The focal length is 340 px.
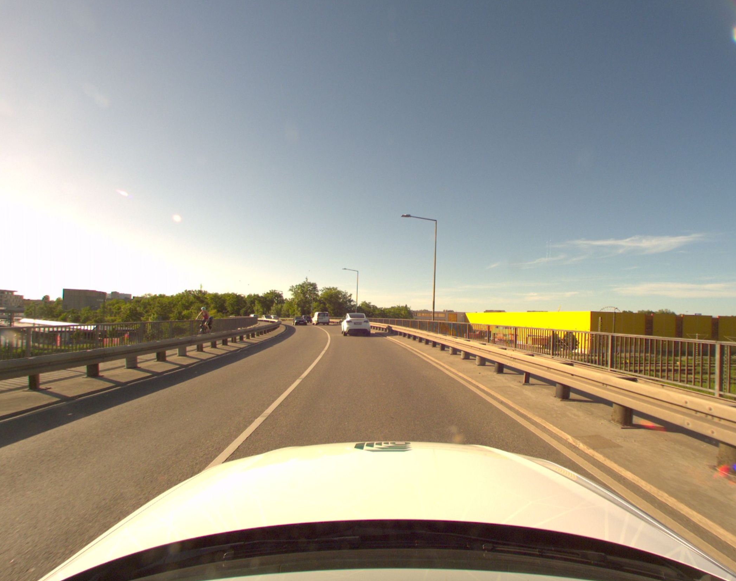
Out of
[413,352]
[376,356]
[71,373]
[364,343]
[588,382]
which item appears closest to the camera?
[588,382]

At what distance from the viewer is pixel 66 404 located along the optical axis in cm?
602

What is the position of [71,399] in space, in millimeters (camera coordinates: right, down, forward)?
(-5461, 1996, 6380)

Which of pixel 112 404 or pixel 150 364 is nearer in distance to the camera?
pixel 112 404

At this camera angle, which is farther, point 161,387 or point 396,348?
point 396,348

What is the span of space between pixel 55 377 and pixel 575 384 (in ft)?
34.5

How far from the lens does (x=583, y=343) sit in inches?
357

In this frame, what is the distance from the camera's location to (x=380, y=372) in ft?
28.6

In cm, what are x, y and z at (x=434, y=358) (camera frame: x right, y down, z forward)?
(226, 225, 1127)

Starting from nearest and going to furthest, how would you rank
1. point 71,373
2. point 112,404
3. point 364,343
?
point 112,404, point 71,373, point 364,343

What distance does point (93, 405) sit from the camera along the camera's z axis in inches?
237

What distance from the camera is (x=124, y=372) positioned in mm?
8750

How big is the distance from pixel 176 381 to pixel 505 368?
8117 millimetres

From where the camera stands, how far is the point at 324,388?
6965mm

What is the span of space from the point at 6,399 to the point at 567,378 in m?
9.21

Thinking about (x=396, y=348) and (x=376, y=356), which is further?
(x=396, y=348)

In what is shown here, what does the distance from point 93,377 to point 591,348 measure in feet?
40.0

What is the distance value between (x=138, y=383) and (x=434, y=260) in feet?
68.2

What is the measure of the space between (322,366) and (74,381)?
556 cm

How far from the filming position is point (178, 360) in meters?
11.0

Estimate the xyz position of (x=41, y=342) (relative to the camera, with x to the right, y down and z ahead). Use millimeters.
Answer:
(-8984, 1434, 9636)

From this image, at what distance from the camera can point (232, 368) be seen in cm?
995

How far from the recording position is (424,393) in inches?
253
